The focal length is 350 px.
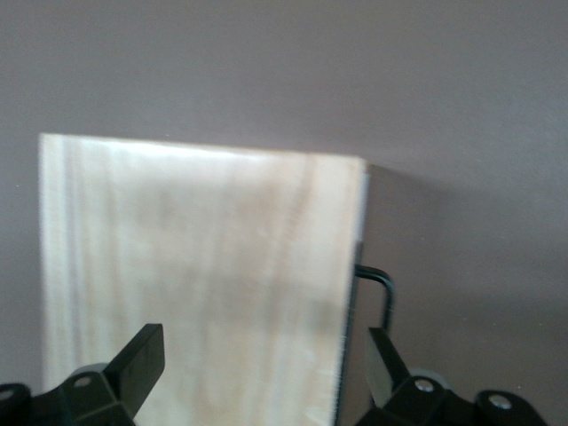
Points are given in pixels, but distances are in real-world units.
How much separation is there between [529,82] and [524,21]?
0.063 metres

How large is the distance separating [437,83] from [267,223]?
0.285 meters

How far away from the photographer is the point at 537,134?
368 millimetres

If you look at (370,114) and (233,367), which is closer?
(233,367)

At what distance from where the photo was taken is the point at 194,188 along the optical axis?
0.246 metres

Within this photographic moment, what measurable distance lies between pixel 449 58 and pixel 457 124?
0.074 metres

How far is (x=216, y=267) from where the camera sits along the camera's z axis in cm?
24.8

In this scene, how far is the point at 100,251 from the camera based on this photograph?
27.5 cm

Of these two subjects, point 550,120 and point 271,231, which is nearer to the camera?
point 271,231

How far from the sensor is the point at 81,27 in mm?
498

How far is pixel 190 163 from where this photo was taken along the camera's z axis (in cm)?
24.4

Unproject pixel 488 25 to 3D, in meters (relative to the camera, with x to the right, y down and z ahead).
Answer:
(0.217, -0.206, 0.367)

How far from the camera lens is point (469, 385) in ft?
1.364

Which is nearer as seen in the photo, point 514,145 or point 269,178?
point 269,178

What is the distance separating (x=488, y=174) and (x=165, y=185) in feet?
1.128

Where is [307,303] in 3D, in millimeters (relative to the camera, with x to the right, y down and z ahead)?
(14, 59, 233)

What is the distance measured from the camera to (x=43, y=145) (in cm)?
27.7

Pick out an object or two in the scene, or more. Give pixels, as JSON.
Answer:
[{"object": "drawer", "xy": [354, 293]}, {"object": "handle", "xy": [388, 297]}]
